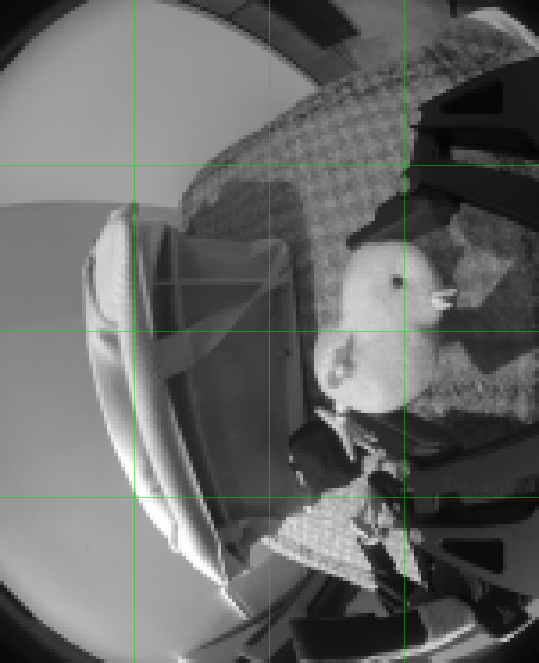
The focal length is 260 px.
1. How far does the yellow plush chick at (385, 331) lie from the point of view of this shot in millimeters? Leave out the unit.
84
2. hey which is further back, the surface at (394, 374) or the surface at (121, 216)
surface at (121, 216)
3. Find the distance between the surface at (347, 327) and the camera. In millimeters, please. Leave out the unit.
92
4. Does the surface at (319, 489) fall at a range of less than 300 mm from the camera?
yes
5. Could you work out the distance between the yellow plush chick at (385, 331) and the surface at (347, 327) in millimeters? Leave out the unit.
15
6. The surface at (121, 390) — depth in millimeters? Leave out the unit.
241
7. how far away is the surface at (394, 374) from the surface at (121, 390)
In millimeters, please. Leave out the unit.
278
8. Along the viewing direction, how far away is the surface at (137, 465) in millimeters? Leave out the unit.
227
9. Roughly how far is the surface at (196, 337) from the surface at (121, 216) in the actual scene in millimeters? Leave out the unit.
83
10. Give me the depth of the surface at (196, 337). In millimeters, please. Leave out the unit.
135
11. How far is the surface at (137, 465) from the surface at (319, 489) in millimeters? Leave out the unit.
208
